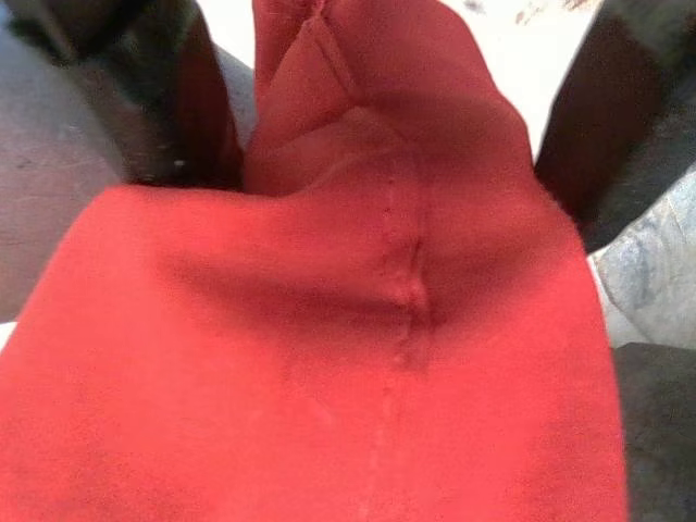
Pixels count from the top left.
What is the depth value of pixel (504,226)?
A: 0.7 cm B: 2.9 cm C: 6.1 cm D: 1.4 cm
C: 6.1 cm
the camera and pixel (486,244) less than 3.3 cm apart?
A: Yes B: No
B: No
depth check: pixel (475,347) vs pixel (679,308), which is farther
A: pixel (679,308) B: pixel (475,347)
A: pixel (679,308)
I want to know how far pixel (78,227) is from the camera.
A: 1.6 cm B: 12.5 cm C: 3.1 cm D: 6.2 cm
D: 6.2 cm
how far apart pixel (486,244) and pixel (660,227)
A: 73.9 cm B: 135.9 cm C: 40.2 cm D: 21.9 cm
A: 73.9 cm
